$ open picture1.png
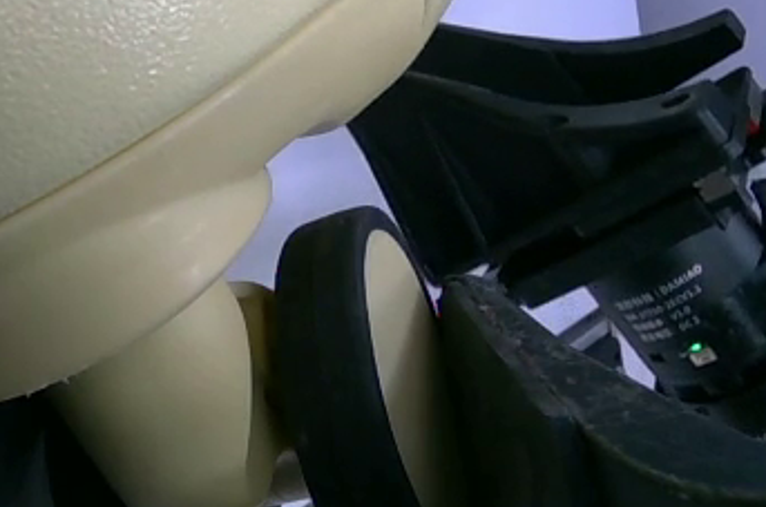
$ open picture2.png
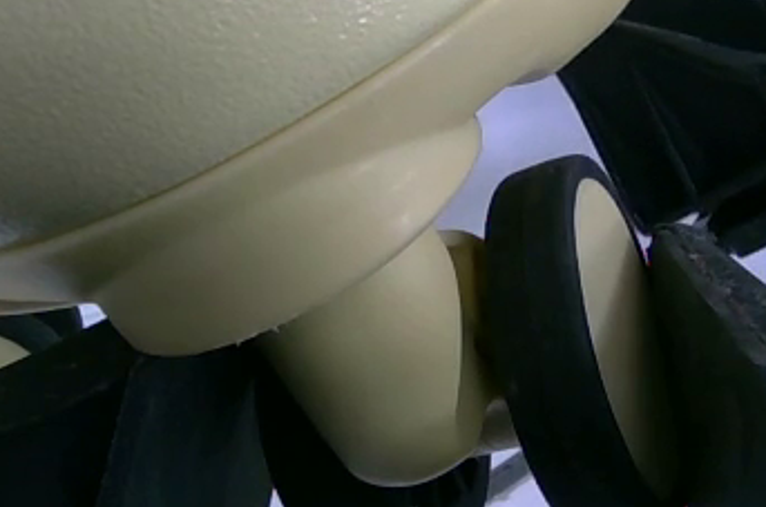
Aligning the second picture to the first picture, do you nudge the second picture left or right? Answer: Left
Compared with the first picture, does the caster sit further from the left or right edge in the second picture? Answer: Left
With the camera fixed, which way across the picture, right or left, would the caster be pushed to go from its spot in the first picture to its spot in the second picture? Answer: Right
